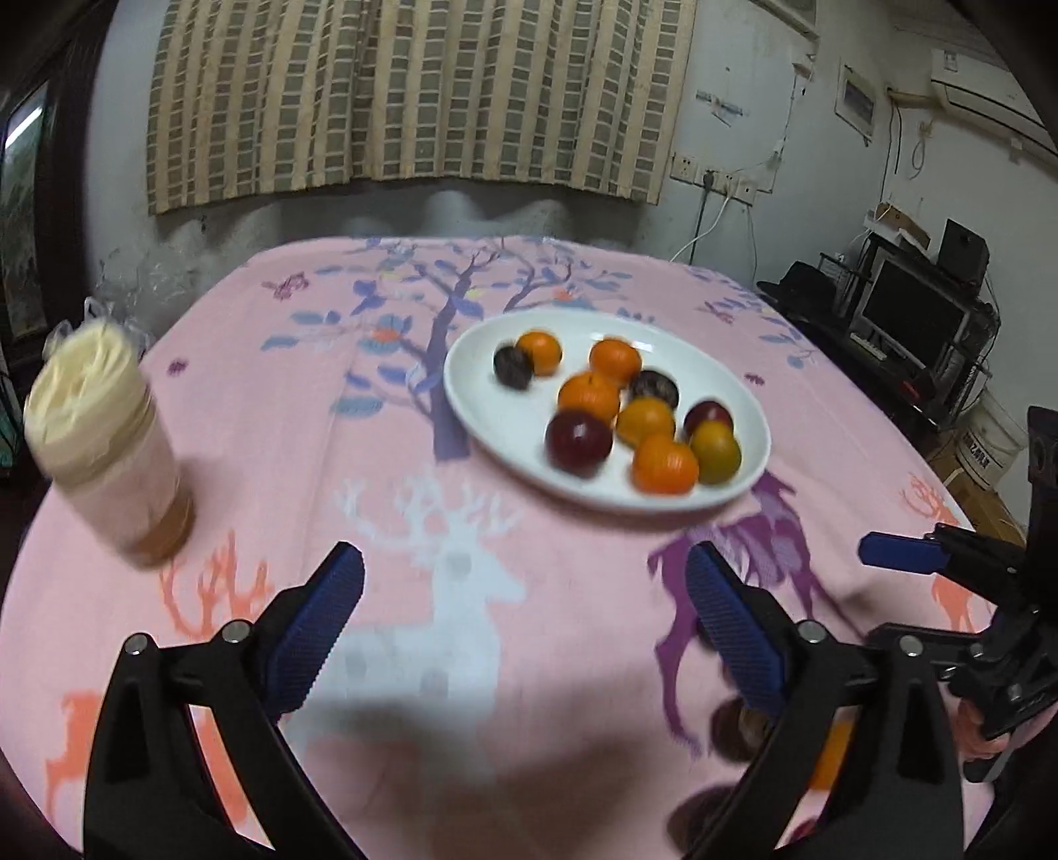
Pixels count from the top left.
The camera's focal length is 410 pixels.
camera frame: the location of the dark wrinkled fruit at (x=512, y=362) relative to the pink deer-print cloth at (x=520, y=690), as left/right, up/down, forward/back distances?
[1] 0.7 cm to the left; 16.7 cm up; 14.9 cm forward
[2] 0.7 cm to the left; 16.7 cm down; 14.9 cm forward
[1] 0.7 cm to the left; 16.7 cm up; 14.9 cm forward
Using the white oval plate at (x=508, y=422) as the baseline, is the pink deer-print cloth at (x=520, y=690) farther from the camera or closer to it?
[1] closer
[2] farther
[1] closer
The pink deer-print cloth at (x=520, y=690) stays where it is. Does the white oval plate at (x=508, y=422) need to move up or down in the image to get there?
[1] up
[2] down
[2] down
